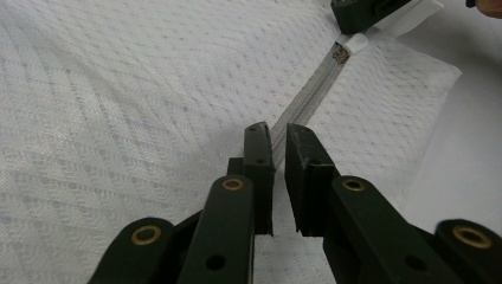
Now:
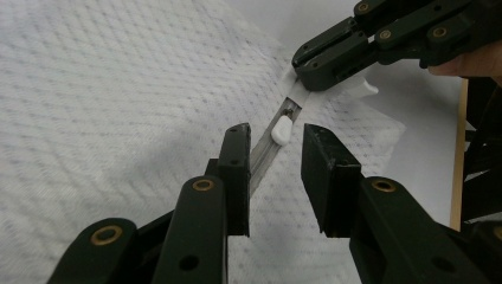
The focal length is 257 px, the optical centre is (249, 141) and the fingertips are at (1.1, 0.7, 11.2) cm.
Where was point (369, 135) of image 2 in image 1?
[424, 77]
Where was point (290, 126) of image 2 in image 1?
[339, 70]
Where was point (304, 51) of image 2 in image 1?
out of view
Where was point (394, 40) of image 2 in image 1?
out of view
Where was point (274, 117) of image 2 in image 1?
[323, 59]
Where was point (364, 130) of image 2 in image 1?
[417, 73]
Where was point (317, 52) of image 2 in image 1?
out of view
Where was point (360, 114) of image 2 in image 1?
[412, 59]
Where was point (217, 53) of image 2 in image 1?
out of view
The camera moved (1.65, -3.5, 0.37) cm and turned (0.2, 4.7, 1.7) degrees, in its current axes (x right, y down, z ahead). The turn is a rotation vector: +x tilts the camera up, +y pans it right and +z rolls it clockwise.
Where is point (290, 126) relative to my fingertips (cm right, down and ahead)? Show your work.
Match in image 1: (339, 70)
Lens distortion: small
Without the rotation = (339, 70) rotated by (-0.2, -4.7, -1.7) degrees = (314, 70)
Disparity in y = 70 - 126 = -56 px
Pixels from centre = 70 - 141 = -71 px
Depth = (focal length · move down - pixels from centre · move ahead) / disparity = (257 · (-3.5) - (-71) · 0.37) / (-56) = (-899.5 - (-26.27)) / (-56) = -873.23 / (-56) = 15.6 cm
Right of the camera = (x - centre x) · depth / focal length = (290 - 249) · 15.6 / 257 = 2.5 cm
Down from the camera = (y - centre y) · depth / focal length = (126 - 141) · 15.6 / 257 = -0.9 cm
Offset = (right, down, depth) - fingertips = (2.5, -0.9, 15.6) - (1.1, 0.7, 11.2) = (1.4, -1.6, 4.4) cm
Between the fingers? no
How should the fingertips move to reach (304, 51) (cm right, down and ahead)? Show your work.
Match in image 1: out of view, so can't triangulate
Estimated depth ≈ 14.8 cm
Right of the camera = (x - centre x) · depth / focal length = (304 - 249) · 14.8 / 257 = 3.2 cm
Down from the camera = (y - centre y) · depth / focal length = (51 - 141) · 14.8 / 257 = -5.2 cm
Offset = (right, down, depth) - fingertips = (3.2, -5.2, 14.8) - (1.1, 0.7, 11.2) = (2.1, -5.9, 3.6) cm
Between the fingers? no
